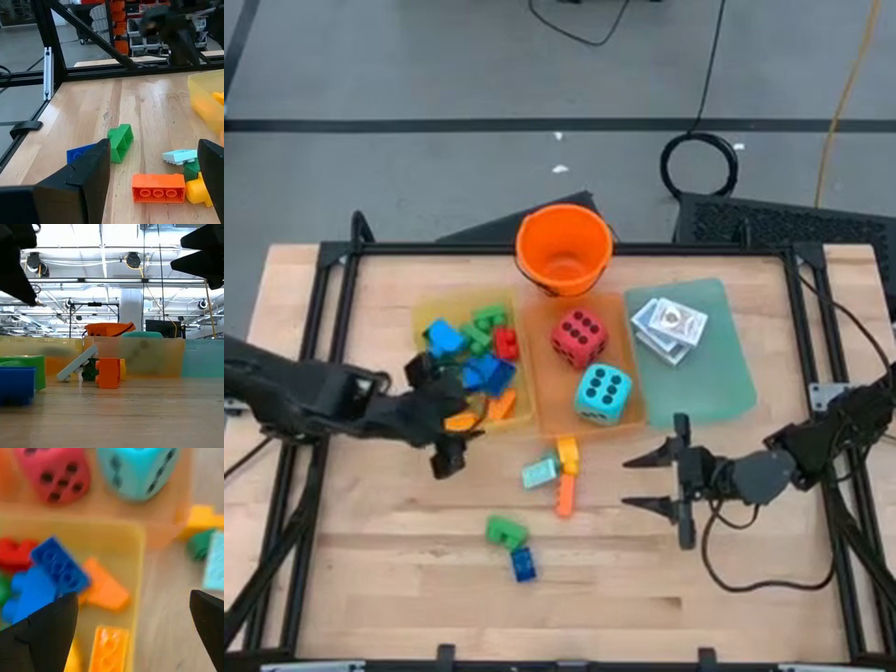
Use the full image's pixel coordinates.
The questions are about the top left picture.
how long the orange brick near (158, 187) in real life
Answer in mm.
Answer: About 63 millimeters, I think.
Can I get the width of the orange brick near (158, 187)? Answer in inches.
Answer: Maybe 1.4 inches.
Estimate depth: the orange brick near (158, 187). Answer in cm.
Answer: Depth: 23.7 centimeters.
